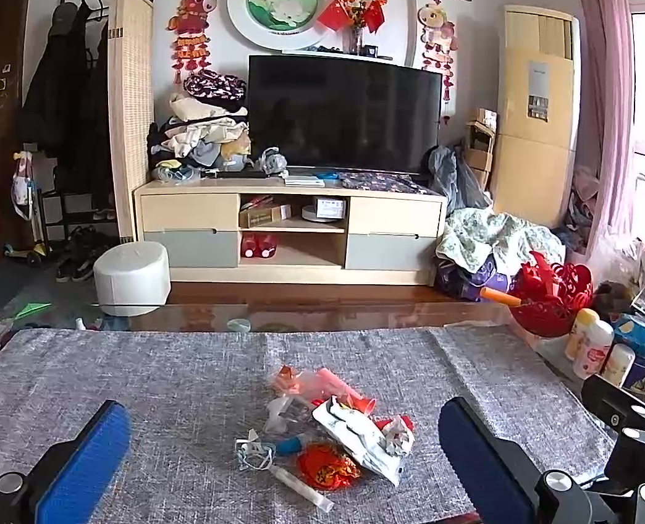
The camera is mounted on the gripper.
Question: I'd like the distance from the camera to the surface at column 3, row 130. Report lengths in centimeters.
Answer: Approximately 164.6 centimeters.

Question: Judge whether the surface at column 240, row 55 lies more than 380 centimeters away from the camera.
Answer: no

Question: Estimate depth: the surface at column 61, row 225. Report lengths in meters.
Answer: Looks like 1.873 meters.

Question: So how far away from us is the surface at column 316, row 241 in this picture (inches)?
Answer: Roughly 79.6 inches.

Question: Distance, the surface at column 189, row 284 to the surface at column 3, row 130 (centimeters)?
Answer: Around 164.5 centimeters.

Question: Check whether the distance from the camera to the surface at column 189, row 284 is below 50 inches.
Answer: no

